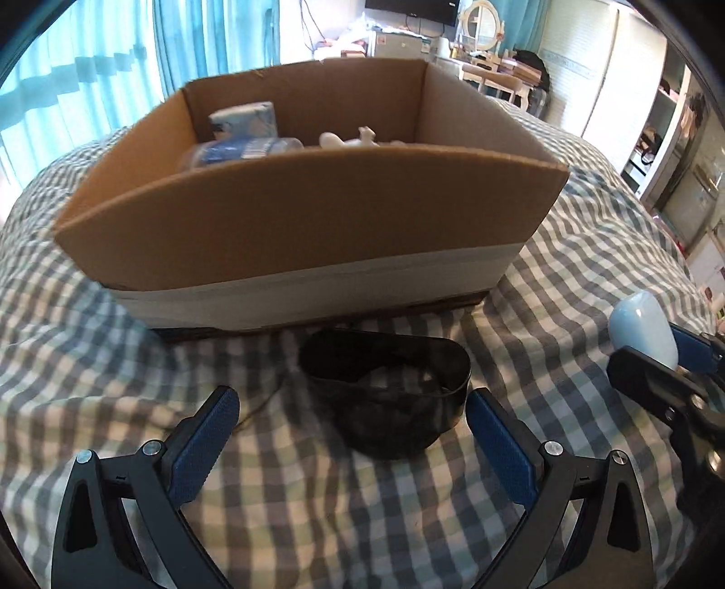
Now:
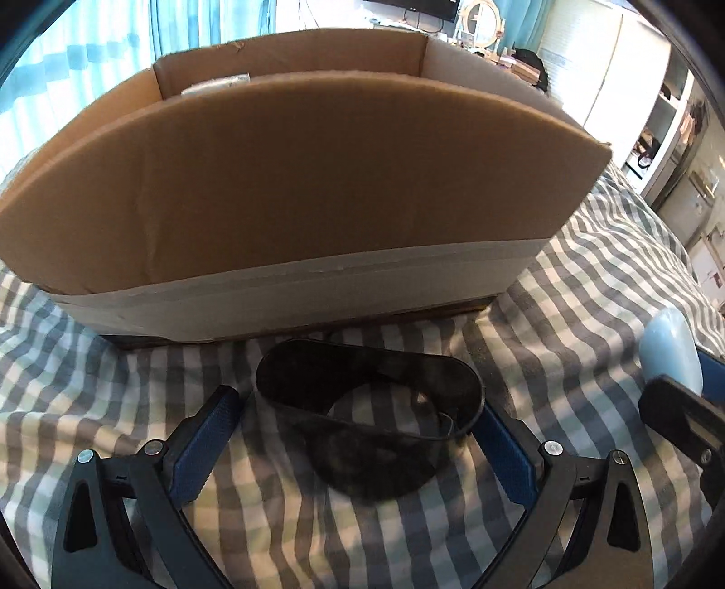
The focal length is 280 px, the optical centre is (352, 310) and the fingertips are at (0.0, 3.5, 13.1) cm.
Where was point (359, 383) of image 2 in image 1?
[378, 365]
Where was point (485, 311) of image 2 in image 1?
[480, 304]
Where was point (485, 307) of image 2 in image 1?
[479, 301]
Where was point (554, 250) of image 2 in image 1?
[540, 251]
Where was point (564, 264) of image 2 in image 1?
[549, 263]
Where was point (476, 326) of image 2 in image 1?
[471, 317]
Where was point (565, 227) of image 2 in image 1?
[551, 230]
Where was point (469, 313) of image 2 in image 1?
[466, 306]
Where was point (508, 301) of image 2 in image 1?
[498, 296]
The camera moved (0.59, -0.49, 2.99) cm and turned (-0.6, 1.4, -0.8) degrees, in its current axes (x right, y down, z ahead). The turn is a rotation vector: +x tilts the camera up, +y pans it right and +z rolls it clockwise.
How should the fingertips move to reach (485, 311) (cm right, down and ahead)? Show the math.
Match in image 1: (480, 304)
Lens distortion: small
With the camera's turn undone = (480, 304) rotated by (0.6, -1.4, 0.8) degrees = (472, 303)
Disparity in x = 472 - 485 = -13 px
Pixels from centre = 472 - 352 = 120 px
Depth = (focal length * move right - pixels from centre * move ahead) / disparity = (280 * 0.59 - 120 * 2.99) / (-13) = (165.2 - 358.8) / (-13) = -193.6 / (-13) = 14.9 cm
Right of the camera: about 7.8 cm
Down from the camera: about 0.0 cm
From the fingertips = (right, down, depth) - fingertips = (7.8, 0.0, 14.9) - (0.0, 3.5, 13.1) = (7.8, -3.5, 1.8) cm
Between the fingers? no
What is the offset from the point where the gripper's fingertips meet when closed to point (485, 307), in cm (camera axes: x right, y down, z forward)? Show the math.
Match in image 1: (479, 301)
Lens distortion: too large to triangulate
Estimated depth: about 13.6 cm
Right of the camera: about 7.1 cm
Down from the camera: about -0.2 cm
From the fingertips = (right, down, depth) - fingertips = (7.1, -0.2, 13.6) - (0.0, 3.5, 13.1) = (7.1, -3.7, 0.5) cm
Between the fingers? no
